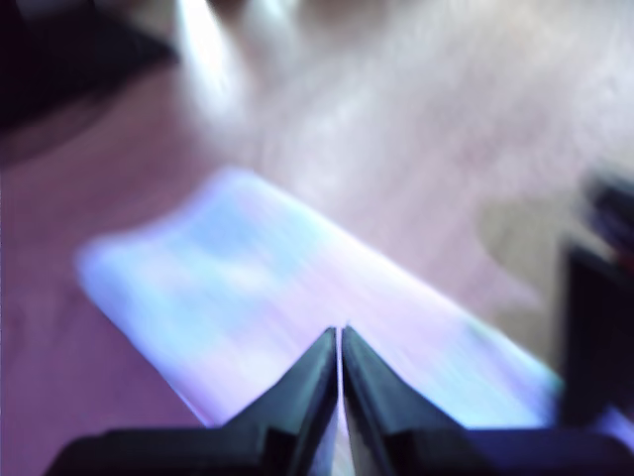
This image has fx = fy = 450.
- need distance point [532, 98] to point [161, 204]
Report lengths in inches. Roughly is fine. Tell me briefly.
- Measured point to point, point [532, 98] and point [161, 204] are 12 in apart.
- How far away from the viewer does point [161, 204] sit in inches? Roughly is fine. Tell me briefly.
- Point [161, 204] lies at roughly 12 in from the camera.
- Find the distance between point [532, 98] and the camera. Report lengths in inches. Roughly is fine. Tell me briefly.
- Measured from the camera, point [532, 98] is 15 in away.
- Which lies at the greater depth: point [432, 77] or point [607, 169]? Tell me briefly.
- When point [432, 77] and point [607, 169] are compared by camera distance, the farther is point [432, 77].
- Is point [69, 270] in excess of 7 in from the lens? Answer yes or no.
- Yes
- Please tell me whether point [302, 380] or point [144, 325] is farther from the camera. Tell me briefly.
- Given point [302, 380] and point [144, 325], the farther one from the lens is point [144, 325].
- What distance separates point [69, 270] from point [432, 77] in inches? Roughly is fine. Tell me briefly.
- The real-world distance between point [69, 270] and point [432, 77] is approximately 13 in.
